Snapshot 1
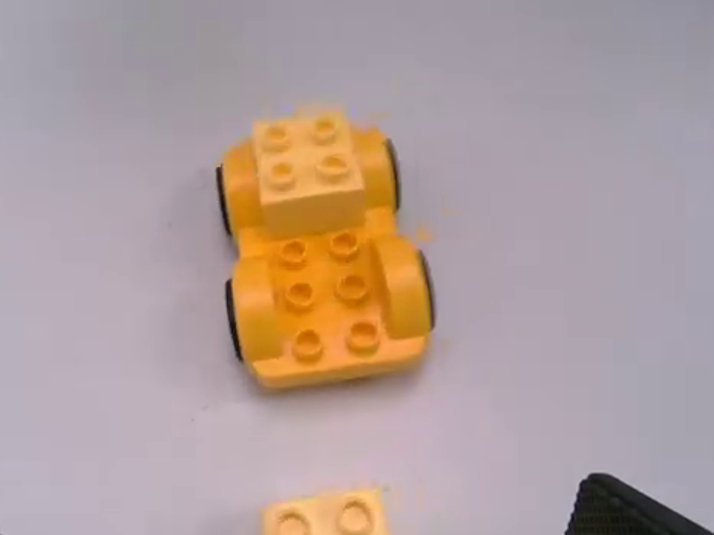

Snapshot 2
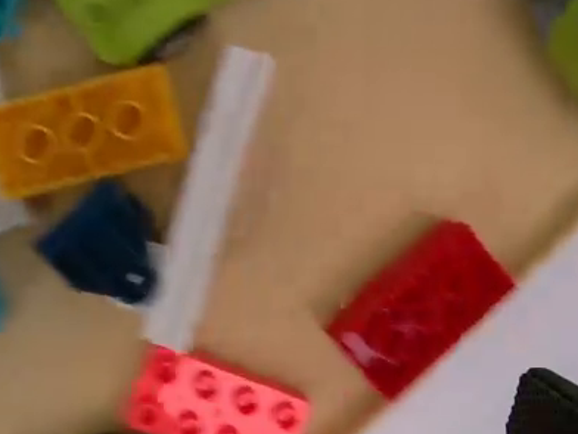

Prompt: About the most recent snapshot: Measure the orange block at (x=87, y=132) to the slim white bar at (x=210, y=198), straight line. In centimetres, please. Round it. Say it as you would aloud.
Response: Five centimetres.

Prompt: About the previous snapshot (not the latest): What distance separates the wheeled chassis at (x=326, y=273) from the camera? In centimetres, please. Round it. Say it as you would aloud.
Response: Eighteen centimetres.

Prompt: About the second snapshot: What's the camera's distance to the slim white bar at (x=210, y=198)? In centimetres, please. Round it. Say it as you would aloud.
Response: Eighteen centimetres.

